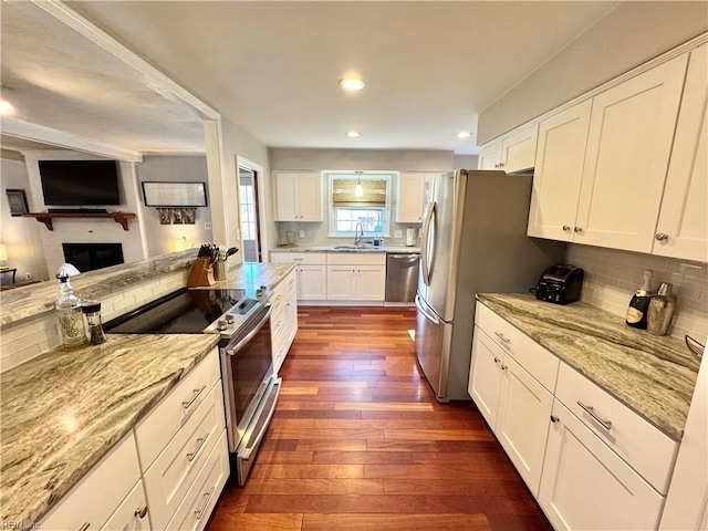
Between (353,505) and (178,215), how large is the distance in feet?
17.6

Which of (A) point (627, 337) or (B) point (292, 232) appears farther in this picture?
(B) point (292, 232)

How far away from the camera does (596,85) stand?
1.40m

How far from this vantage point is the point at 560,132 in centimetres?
166

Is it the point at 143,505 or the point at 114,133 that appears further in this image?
the point at 114,133

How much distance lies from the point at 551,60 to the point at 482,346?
5.96 feet

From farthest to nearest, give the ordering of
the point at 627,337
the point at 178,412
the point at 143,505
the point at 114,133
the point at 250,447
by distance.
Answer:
the point at 114,133 → the point at 250,447 → the point at 627,337 → the point at 178,412 → the point at 143,505

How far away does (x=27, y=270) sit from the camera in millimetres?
5035

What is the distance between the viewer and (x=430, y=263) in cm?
236

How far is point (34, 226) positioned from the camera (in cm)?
499

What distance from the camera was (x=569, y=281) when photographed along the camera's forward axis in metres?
1.78

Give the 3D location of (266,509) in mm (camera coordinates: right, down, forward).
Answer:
(-443, 1229, 1431)

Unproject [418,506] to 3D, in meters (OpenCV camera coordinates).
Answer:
(0.33, 1.23, 1.45)

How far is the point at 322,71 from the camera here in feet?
6.13

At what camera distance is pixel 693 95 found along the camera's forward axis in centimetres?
101

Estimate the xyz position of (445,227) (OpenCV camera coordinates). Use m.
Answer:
(0.67, -0.28, 2.07)

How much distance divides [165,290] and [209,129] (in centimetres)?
157

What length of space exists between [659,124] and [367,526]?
214 cm

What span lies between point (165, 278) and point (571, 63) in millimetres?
2771

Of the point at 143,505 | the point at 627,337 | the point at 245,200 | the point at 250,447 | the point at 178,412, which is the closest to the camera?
the point at 143,505

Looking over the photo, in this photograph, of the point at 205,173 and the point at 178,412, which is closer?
the point at 178,412

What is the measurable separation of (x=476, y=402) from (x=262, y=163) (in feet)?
12.5

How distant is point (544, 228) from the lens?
1.77 m
